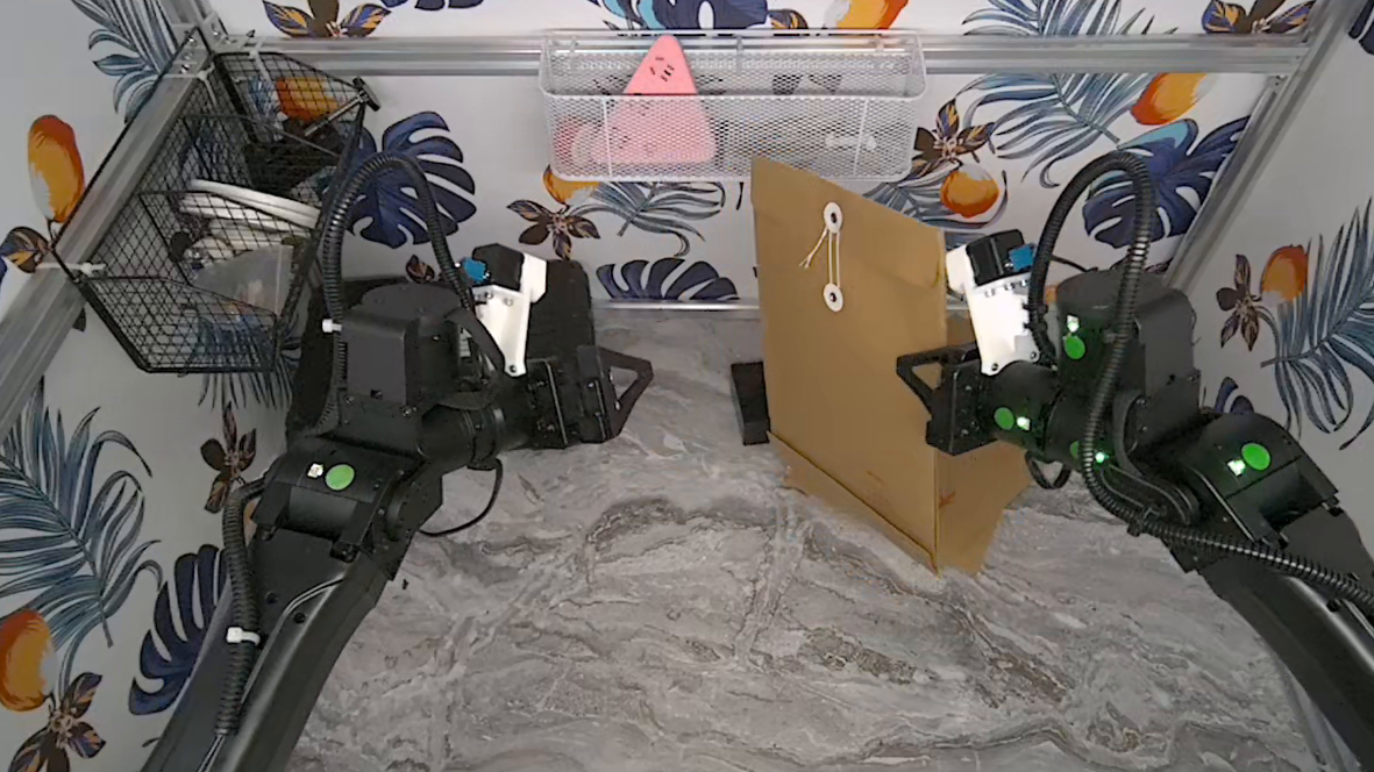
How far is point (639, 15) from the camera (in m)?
0.939
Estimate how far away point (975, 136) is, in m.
1.062
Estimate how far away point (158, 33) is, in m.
0.891
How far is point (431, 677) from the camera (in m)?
0.904
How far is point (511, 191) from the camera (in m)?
1.115
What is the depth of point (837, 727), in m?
0.873
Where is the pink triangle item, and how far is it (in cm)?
(661, 118), 92.7 cm
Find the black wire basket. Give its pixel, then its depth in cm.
(179, 247), 85.8 cm
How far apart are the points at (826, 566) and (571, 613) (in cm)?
29.0
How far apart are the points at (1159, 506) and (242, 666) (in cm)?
47.8
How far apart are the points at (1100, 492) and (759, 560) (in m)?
0.541
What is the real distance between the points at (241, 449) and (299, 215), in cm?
36.6
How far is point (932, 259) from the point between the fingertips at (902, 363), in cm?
10.6
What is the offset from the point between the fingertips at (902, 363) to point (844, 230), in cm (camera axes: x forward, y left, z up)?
0.3, 4.6, 10.6
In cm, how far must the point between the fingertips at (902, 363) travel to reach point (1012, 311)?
12.0
